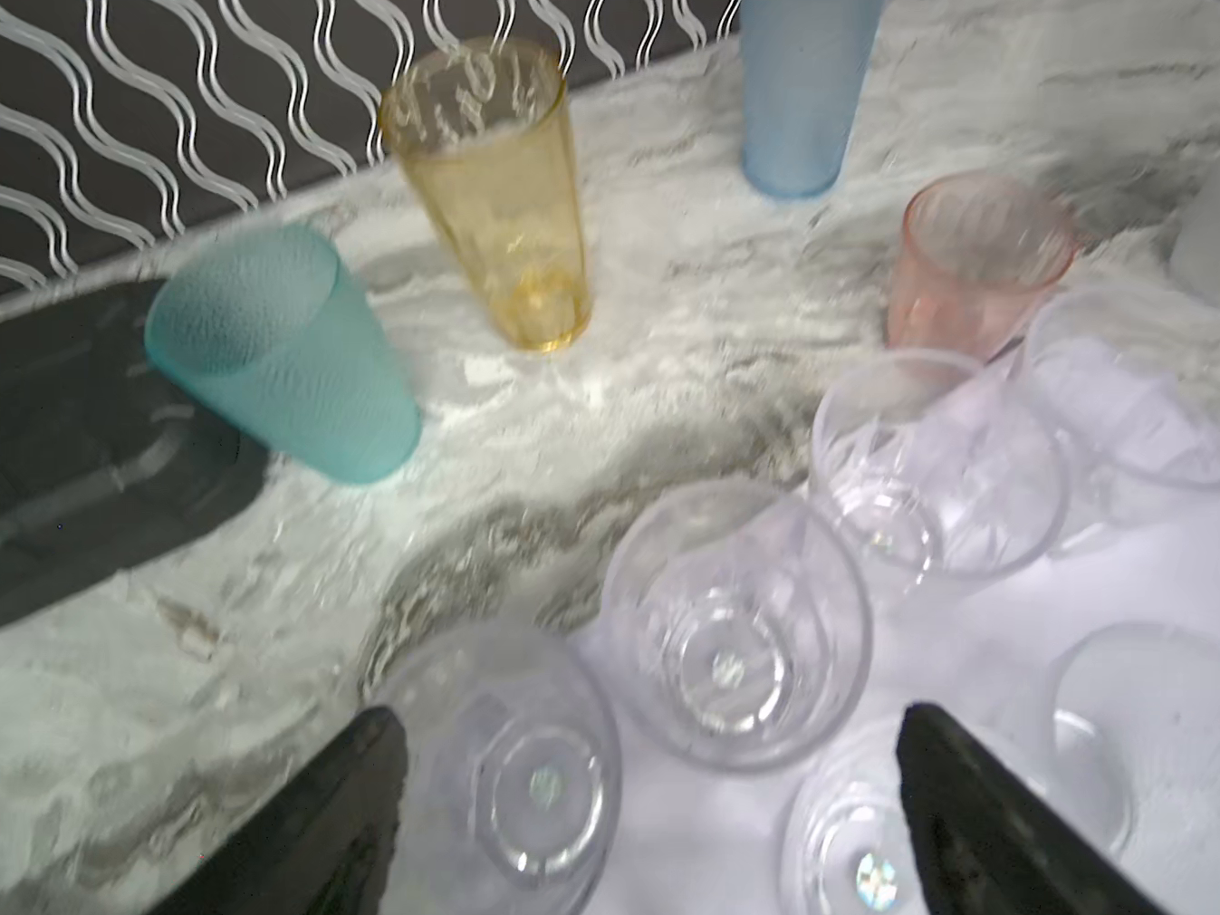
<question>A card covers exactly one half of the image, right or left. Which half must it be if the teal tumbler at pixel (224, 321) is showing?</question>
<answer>Right</answer>
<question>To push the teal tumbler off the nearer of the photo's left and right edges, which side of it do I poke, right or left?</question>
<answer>Right</answer>
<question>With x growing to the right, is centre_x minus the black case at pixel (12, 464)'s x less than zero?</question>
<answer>No</answer>
